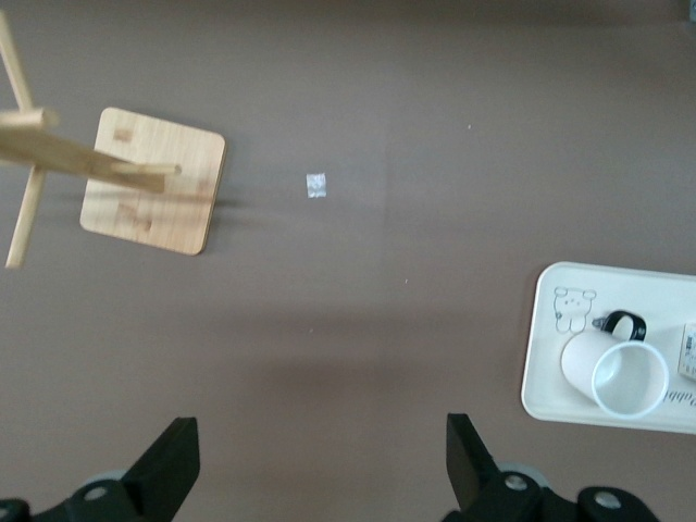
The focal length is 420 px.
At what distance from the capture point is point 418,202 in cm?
56.2

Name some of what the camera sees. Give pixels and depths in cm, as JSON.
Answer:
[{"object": "cup", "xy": [629, 375], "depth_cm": 56.9}]

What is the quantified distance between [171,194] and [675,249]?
686 mm

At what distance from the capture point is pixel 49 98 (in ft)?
1.77

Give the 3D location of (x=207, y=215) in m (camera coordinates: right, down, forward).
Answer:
(-0.188, -0.065, 0.547)

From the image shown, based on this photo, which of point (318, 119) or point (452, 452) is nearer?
point (452, 452)

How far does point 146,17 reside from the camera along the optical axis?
53.5 cm

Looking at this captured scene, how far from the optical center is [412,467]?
585mm

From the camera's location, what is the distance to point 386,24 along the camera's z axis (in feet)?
1.79

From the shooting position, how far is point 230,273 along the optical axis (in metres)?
0.56

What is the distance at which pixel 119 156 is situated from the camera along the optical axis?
0.54 metres

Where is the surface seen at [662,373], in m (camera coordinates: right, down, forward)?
(0.373, 0.129, 0.501)

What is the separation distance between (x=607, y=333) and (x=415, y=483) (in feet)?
1.10

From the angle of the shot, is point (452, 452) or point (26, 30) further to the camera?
point (26, 30)

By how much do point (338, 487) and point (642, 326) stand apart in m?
0.45

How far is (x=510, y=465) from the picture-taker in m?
0.58

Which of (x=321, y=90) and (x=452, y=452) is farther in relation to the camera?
(x=321, y=90)

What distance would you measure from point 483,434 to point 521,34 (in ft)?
1.78
